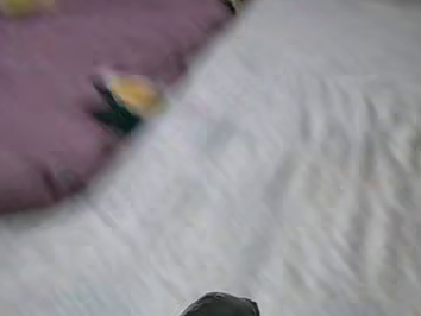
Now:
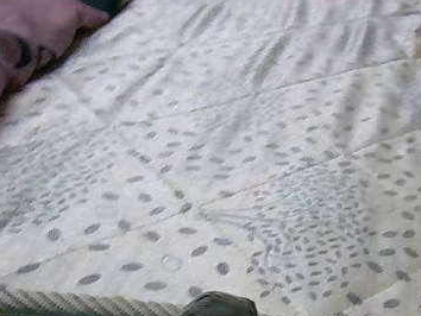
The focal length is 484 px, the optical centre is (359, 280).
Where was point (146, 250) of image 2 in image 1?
out of view
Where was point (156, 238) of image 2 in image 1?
out of view
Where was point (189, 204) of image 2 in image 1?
out of view
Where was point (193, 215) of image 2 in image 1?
out of view
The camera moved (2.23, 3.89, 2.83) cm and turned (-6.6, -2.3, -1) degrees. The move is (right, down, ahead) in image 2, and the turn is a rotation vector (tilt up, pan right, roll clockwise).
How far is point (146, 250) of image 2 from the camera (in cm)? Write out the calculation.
Match in image 1: out of view, so can't triangulate
Depth ≈ 21.9 cm
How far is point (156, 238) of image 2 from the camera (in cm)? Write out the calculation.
Match in image 1: out of view, so can't triangulate
Depth ≈ 22.5 cm
